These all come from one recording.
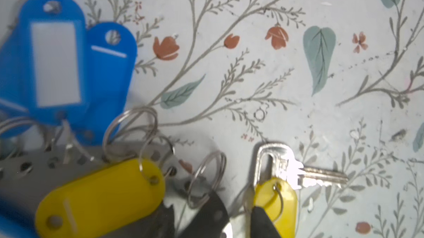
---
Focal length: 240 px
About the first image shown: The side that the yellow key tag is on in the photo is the left.
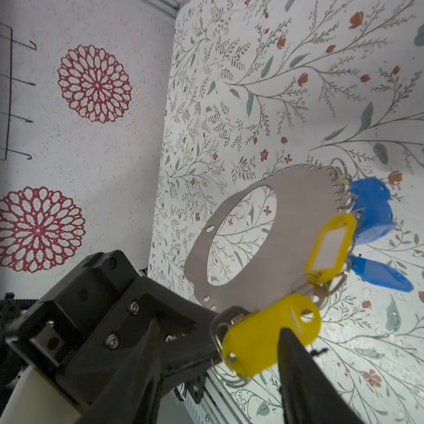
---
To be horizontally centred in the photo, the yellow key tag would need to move left.
